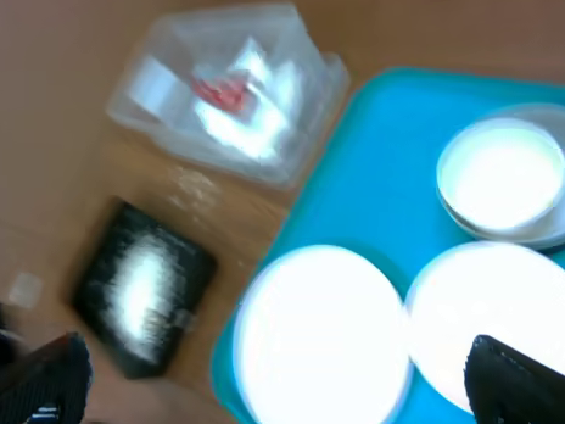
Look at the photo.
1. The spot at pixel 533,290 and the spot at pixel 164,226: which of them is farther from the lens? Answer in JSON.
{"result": "spot at pixel 164,226"}
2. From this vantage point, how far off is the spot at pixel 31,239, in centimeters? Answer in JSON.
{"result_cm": 80.9}
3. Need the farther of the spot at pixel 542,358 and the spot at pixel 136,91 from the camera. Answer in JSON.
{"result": "spot at pixel 136,91"}
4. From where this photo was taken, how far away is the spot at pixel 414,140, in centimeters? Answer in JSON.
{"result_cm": 41.2}
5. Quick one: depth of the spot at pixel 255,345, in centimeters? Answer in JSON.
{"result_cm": 41.8}
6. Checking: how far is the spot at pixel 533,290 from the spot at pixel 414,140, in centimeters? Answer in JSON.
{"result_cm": 19.5}
